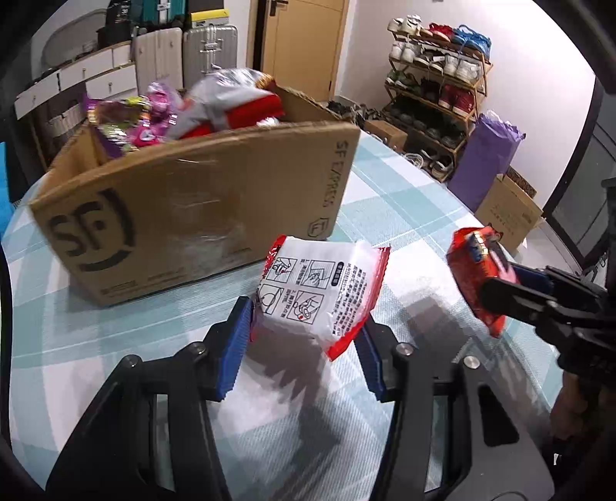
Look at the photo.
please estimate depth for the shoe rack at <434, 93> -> About 1.405 metres.
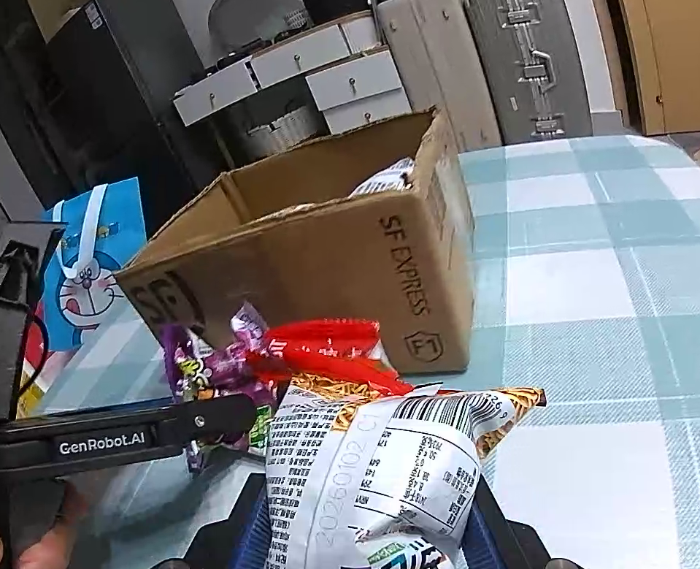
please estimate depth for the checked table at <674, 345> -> About 0.206 metres.
